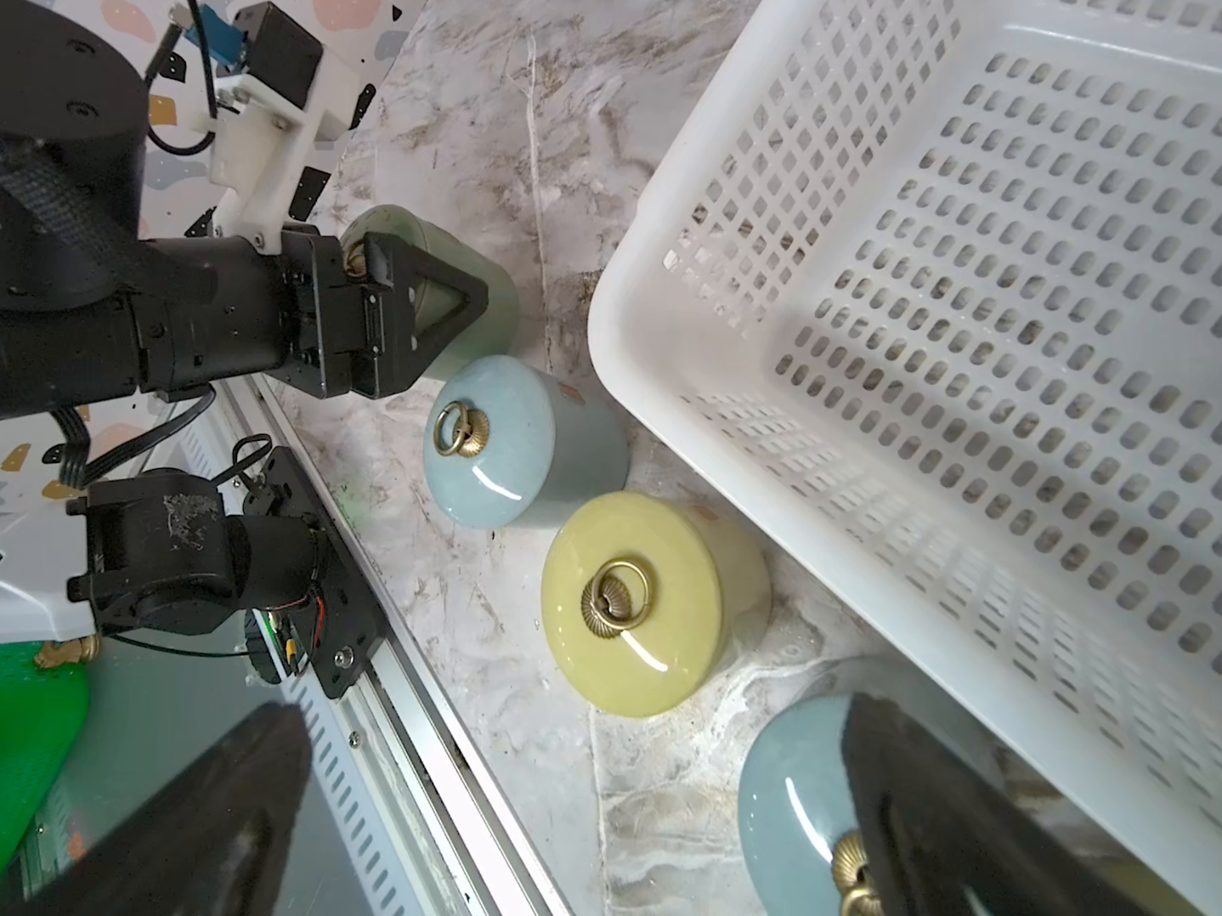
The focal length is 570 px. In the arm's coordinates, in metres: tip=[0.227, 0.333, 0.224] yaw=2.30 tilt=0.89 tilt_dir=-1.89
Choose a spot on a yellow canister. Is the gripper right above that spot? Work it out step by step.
Yellow canister: pixel (655, 589)
Where the gripper would land: (818, 636)
Offset right in the picture: about -0.037 m
Offset up in the picture: about 0.020 m
Picture right, in the arm's axes = (cos(yaw), sin(yaw)) = (cos(2.30), sin(2.30)) = (-0.666, 0.746)
Picture up, in the arm's axes = (-sin(yaw), cos(yaw)) = (-0.746, -0.666)
Move = offset right * picture right + offset up * picture up = -0.037 * (-0.666, 0.746) + 0.020 * (-0.746, -0.666) = (0.010, -0.041) m
Target = tip + move = (0.227, 0.333) + (0.010, -0.041) = (0.237, 0.292) m
Length of the move = sqrt(0.010^2 + (-0.041)^2) = 0.042 m
Lined up (within 0.02 m)? 0.042 >= 0.02, so no
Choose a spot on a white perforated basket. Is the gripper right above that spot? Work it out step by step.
White perforated basket: pixel (1001, 291)
Where the gripper would land: (818, 636)
Offset right in the picture: about 0.089 m
Offset up in the picture: about 0.134 m
Picture right, in the arm's axes = (cos(yaw), sin(yaw)) = (cos(2.30), sin(2.30)) = (-0.666, 0.746)
Picture up, in the arm's axes = (-sin(yaw), cos(yaw)) = (-0.746, -0.666)
Move = offset right * picture right + offset up * picture up = 0.089 * (-0.666, 0.746) + 0.134 * (-0.746, -0.666) = (-0.159, -0.023) m
Target = tip + move = (0.227, 0.333) + (-0.159, -0.023) = (0.068, 0.310) m
Length of the move = sqrt((-0.159)^2 + (-0.023)^2) = 0.161 m
Lined up (within 0.02 m)? 0.161 >= 0.02, so no
